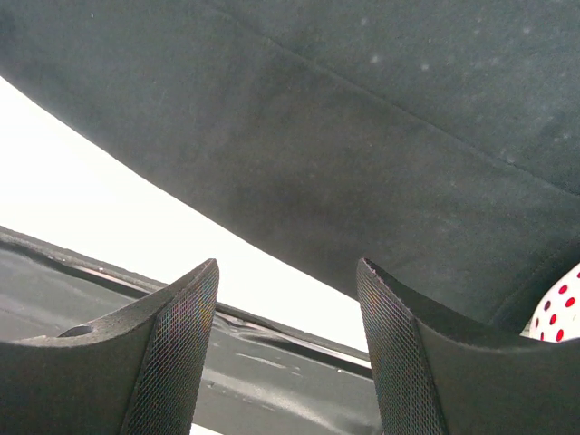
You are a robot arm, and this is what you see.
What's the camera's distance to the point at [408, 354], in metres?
approximately 0.084 metres
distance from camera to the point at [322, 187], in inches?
approximately 7.8 inches
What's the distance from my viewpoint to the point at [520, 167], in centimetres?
approximately 17.0 centimetres
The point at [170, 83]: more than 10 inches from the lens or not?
no
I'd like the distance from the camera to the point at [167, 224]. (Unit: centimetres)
approximately 23.5 centimetres
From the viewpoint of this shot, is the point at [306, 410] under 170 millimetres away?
no
